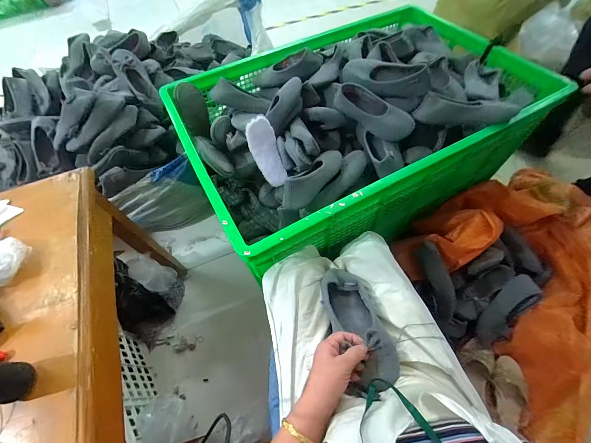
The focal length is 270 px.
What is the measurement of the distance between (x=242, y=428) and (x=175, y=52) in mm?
1549

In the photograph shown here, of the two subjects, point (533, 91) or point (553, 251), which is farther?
point (553, 251)

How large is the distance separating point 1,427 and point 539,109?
1210 millimetres

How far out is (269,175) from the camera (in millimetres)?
790

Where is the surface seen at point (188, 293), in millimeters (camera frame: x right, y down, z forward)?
(-410, 276, 1027)

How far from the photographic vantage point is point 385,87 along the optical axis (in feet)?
2.558

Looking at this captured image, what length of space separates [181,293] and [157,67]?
0.878 metres

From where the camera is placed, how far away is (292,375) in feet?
1.593

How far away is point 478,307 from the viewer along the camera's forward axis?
2.741 feet

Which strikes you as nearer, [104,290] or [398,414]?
[398,414]

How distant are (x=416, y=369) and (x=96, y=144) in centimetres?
111.1

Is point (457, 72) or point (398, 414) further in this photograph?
point (457, 72)

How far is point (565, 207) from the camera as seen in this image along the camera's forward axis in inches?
35.78

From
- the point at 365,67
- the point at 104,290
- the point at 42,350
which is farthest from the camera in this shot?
the point at 365,67

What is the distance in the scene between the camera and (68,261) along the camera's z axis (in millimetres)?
477

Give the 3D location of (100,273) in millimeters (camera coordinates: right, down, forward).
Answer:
(-375, 99, 517)

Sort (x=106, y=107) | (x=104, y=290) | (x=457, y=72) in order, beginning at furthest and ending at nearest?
(x=457, y=72), (x=106, y=107), (x=104, y=290)

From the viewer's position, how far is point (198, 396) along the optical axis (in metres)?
0.851

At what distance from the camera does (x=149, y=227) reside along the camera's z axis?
110.5 centimetres

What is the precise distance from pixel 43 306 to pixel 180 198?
27.00 inches

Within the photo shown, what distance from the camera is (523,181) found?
3.569 feet

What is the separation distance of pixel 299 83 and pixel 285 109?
8.7 cm

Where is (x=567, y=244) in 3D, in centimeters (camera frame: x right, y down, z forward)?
(101.6, 8.7, 100.3)
